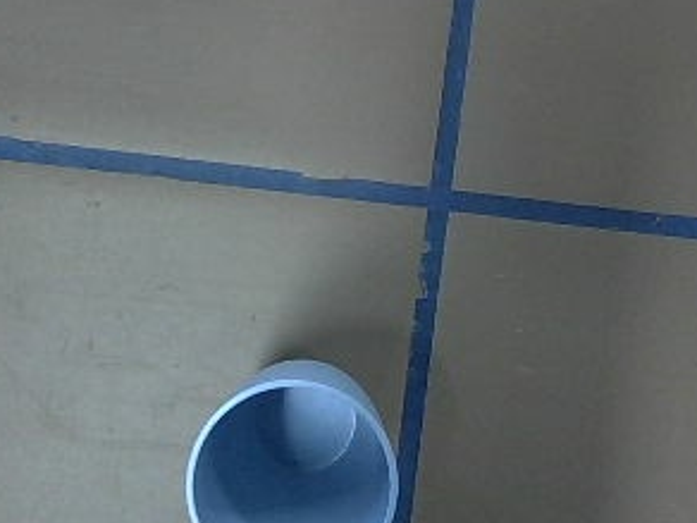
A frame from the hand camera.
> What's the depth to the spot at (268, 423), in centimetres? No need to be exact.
I'd estimate 52 centimetres.
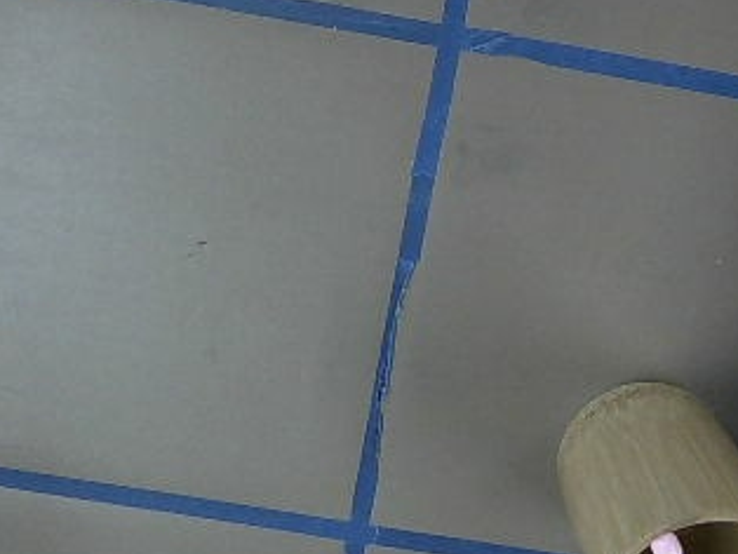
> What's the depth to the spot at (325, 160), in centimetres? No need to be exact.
I'd estimate 48 centimetres.
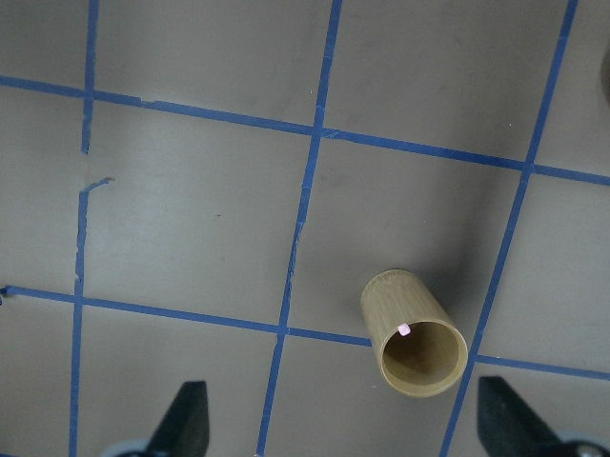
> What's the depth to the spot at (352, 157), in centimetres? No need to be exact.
I'd estimate 48 centimetres.
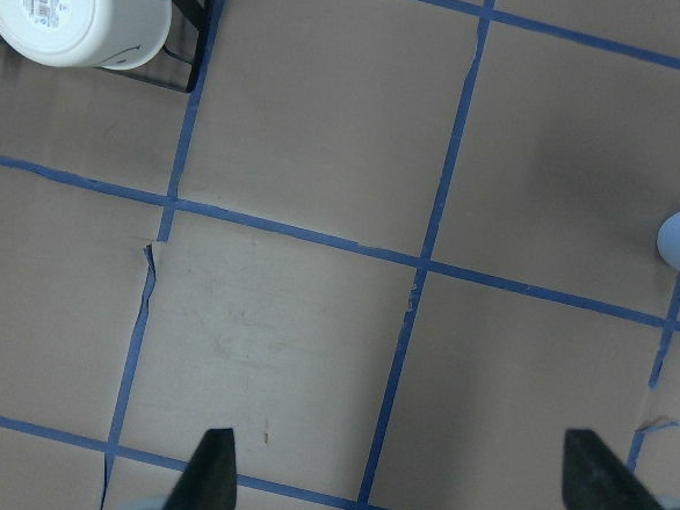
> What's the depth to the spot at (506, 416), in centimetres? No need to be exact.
I'd estimate 51 centimetres.
